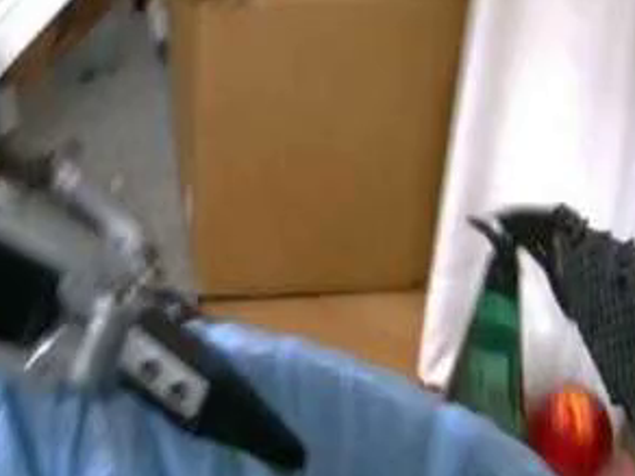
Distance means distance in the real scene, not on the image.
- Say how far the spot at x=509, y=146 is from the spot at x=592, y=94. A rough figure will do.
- 9 centimeters
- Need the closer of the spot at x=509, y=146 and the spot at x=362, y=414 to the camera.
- The spot at x=362, y=414
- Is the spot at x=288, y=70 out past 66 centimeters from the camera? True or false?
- True
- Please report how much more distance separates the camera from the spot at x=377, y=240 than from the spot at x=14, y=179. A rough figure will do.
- 78 centimeters
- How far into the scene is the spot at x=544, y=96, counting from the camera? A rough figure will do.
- 73 centimeters
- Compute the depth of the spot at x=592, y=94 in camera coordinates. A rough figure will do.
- 70 centimeters
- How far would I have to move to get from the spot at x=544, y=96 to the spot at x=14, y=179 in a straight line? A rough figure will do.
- 62 centimeters
